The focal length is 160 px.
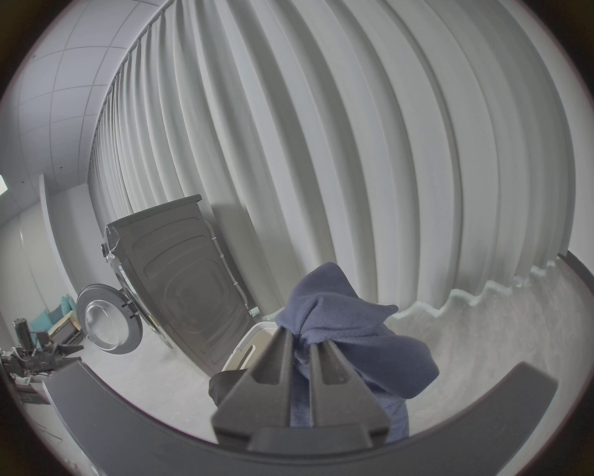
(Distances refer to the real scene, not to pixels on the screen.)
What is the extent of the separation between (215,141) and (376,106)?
0.75 m

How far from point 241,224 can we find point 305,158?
0.47 m

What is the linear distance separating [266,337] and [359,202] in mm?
602

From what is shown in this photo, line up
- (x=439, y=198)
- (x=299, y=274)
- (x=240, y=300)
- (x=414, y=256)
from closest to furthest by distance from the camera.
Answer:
(x=439, y=198) < (x=414, y=256) < (x=240, y=300) < (x=299, y=274)

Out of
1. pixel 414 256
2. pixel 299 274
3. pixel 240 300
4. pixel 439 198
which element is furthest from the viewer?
pixel 299 274

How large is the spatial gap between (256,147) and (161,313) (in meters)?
0.77

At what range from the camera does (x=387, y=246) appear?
623 millimetres

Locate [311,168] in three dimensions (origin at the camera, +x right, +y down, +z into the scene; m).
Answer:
(0.055, -0.281, 0.625)

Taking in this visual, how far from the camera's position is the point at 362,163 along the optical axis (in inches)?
22.54

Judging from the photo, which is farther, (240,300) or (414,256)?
(240,300)

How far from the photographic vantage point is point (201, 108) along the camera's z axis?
24.66 inches

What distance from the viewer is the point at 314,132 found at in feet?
1.75

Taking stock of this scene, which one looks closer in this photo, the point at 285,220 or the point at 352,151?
the point at 352,151

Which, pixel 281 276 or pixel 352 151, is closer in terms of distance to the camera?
pixel 352 151

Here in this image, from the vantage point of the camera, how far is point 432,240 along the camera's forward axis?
1.809 ft

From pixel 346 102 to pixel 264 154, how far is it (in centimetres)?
41.7

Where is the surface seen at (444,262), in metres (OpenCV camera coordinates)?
(0.622, 0.107, 0.532)

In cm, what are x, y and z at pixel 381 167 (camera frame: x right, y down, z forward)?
(30.4, -25.5, 51.4)

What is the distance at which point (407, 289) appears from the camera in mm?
649

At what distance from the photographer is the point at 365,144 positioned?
52.2 cm

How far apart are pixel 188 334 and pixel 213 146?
0.87 metres

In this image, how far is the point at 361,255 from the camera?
2.130ft

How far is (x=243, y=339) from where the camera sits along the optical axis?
0.44 meters
